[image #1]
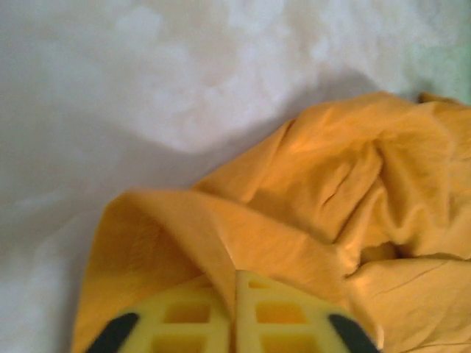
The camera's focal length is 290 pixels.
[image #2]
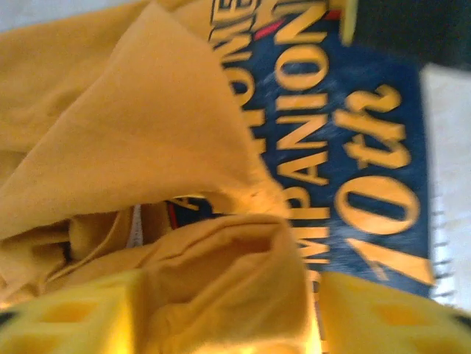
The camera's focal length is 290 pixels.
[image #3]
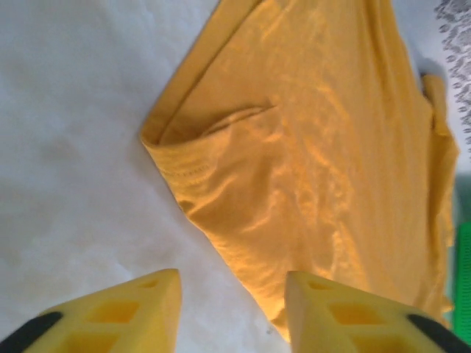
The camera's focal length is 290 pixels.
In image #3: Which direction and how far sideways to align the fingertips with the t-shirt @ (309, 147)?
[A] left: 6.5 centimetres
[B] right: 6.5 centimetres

[B] right: 6.5 centimetres

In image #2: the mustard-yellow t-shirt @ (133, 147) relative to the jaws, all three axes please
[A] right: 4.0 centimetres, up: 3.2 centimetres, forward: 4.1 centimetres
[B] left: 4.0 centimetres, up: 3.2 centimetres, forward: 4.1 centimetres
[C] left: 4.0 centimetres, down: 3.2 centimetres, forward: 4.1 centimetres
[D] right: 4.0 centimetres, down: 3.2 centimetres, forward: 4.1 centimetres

[B] left: 4.0 centimetres, up: 3.2 centimetres, forward: 4.1 centimetres

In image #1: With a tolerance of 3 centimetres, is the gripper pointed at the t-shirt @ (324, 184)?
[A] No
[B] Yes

[A] No

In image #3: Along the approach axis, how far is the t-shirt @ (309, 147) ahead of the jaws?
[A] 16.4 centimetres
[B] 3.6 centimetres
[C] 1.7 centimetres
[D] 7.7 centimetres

[A] 16.4 centimetres

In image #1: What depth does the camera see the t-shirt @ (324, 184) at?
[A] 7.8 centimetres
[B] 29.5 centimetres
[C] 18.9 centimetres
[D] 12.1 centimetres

[C] 18.9 centimetres

